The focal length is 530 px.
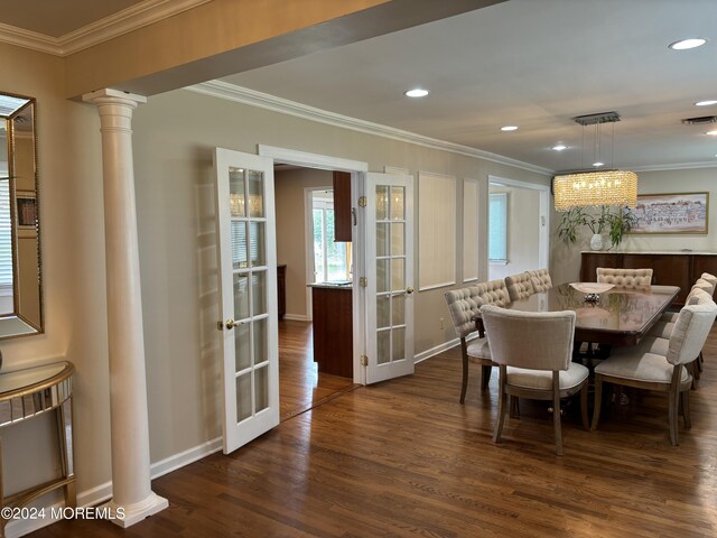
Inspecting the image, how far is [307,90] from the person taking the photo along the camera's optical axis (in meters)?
3.61

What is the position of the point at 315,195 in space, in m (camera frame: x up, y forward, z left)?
(1.23, 8.90, 0.72)

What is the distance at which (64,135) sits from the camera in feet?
8.79

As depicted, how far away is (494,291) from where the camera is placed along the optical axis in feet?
16.2

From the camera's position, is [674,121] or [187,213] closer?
[187,213]

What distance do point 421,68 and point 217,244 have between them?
1630 millimetres

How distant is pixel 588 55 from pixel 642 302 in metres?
2.59

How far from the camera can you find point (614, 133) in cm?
550

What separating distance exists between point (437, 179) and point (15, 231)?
4.26 m

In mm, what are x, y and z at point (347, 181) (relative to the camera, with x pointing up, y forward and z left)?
(851, 5129, 103)

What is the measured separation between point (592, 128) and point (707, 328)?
236cm

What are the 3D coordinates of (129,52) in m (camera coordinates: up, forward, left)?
(0.98, 2.40, 1.04)

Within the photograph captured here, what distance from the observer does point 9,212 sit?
2.53m

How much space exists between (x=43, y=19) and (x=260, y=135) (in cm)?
158

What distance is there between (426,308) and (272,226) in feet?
8.59

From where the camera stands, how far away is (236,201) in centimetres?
341

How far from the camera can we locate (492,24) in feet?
8.16

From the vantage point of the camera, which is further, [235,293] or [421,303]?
[421,303]

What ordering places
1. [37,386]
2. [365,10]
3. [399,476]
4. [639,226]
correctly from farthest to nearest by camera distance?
[639,226] > [399,476] > [37,386] > [365,10]

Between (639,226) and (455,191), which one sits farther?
(639,226)

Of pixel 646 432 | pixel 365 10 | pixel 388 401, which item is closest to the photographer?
pixel 365 10

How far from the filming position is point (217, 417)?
351 centimetres

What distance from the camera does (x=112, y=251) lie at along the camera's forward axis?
2.59 m
